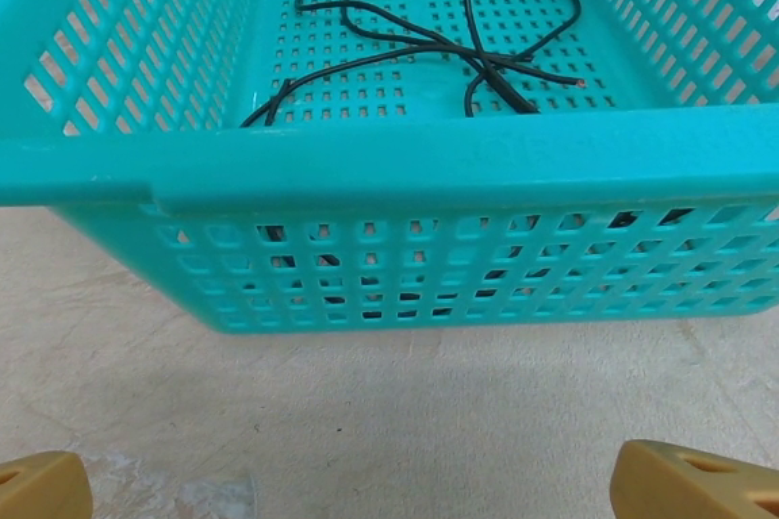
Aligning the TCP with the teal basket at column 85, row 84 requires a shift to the left.
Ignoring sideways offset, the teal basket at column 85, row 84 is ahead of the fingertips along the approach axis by 8.5 cm.
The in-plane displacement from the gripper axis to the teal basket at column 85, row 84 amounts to 7.3 cm to the left and 5.6 cm up.
